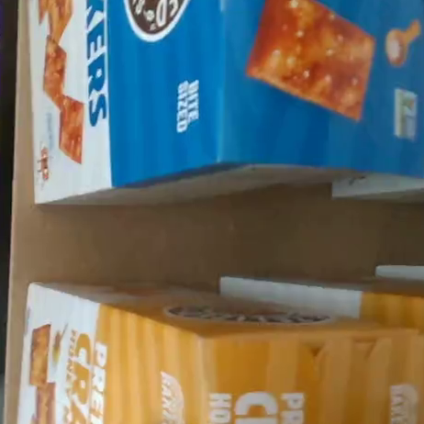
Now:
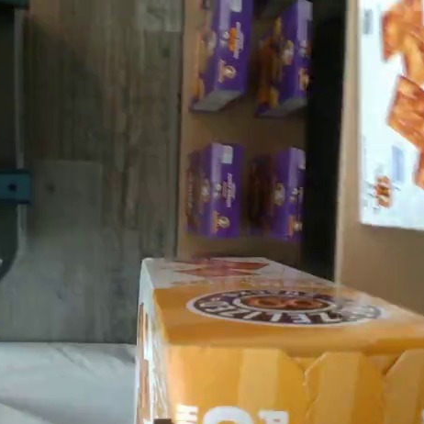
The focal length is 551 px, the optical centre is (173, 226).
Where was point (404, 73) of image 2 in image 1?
[49, 33]
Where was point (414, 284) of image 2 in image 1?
[98, 269]
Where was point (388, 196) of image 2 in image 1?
[47, 168]
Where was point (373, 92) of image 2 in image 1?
[36, 59]
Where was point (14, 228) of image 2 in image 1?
out of view
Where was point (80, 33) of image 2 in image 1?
out of view
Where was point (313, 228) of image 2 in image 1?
[1, 215]
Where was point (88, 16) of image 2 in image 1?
out of view
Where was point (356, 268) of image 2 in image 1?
[32, 252]
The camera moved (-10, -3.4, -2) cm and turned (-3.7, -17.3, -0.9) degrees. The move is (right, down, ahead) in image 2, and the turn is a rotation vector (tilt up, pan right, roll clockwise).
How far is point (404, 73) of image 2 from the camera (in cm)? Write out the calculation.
Match in image 1: (49, 33)
Lens distortion: small
With the camera's turn undone = (49, 33) rotated by (3.7, 17.3, 0.9) degrees = (220, -4)
Shift in x = 220 - 404 = -184 px
Pixels from centre = 220 - 173 = 47 px
Depth = (focal length * move right - pixels from centre * move ahead) / shift = (551 * (-10) - 47 * (-2)) / (-184) = (-5510 - (-94)) / (-184) = -5416 / (-184) = 29.4 cm
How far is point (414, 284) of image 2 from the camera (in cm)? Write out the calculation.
Match in image 1: (98, 269)
Lens distortion: small
With the camera's turn undone = (98, 269) rotated by (3.7, 17.3, 0.9) degrees = (265, 233)
Shift in x = 265 - 414 = -149 px
Pixels from centre = 265 - 173 = 92 px
Depth = (focal length * move right - pixels from centre * move ahead) / shift = (551 * (-10) - 92 * (-2)) / (-149) = (-5510 - (-184)) / (-149) = -5326 / (-149) = 35.7 cm
